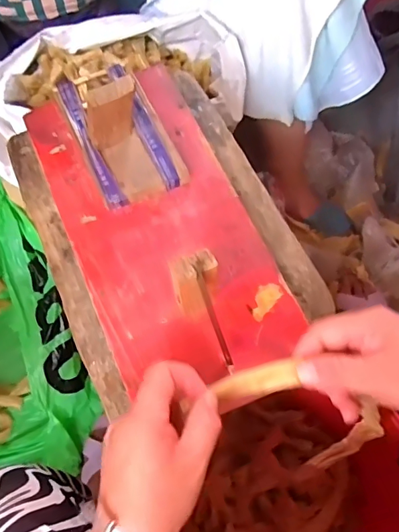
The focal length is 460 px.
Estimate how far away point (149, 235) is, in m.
0.372
